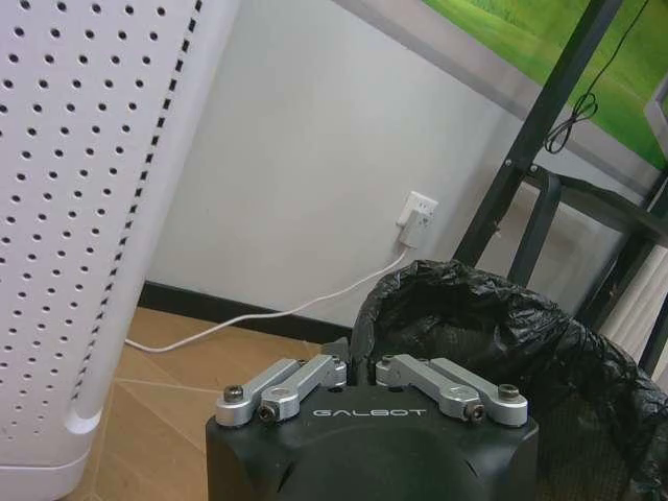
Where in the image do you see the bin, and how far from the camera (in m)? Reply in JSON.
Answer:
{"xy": [501, 356], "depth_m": 0.282}

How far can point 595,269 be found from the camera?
1.280 metres

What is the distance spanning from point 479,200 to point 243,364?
0.685 meters

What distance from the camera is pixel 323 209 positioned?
0.899 m

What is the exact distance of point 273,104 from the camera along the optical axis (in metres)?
0.781

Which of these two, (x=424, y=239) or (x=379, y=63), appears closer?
(x=379, y=63)

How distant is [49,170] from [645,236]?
120.9cm

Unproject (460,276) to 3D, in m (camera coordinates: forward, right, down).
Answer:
(0.280, 0.086, 0.013)

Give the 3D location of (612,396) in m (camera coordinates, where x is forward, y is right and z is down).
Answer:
(0.270, 0.184, 0.092)

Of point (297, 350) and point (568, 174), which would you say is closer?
point (297, 350)

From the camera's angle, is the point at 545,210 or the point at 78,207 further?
the point at 545,210

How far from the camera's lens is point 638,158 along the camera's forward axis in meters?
1.158

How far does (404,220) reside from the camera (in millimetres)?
968

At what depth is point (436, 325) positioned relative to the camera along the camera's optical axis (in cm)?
28.6

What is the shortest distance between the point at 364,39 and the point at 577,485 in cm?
77.8

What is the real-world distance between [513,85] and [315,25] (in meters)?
0.480

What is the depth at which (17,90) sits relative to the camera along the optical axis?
10.08 inches

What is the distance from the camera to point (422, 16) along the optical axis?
2.642ft
